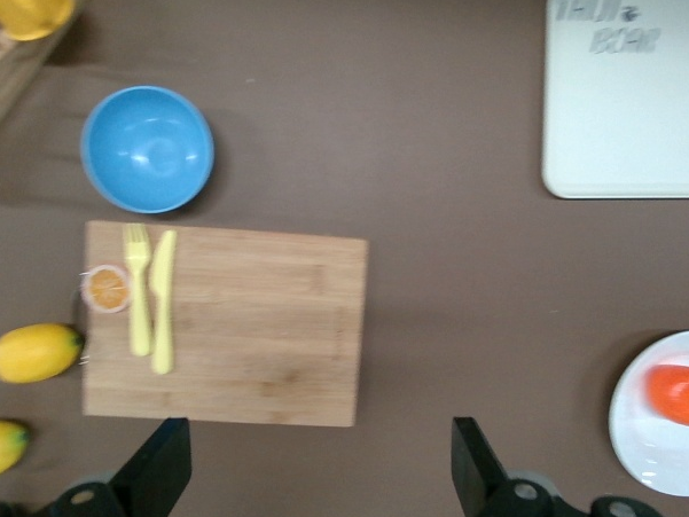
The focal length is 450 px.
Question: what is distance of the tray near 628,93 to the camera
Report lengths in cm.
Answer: 54.8

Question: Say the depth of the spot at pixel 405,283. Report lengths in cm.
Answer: 55.6

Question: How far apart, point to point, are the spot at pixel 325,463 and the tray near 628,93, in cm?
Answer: 60.8

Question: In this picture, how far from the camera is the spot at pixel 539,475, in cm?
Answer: 59.0

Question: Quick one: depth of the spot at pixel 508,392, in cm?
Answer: 57.7

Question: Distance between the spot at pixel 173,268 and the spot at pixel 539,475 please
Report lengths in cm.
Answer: 54.6

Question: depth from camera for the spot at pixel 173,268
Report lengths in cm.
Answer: 52.9

